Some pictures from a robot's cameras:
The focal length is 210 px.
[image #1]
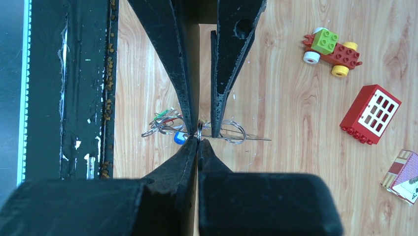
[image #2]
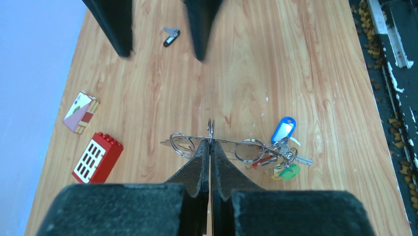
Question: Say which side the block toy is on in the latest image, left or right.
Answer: left

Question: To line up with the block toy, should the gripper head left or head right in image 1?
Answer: right

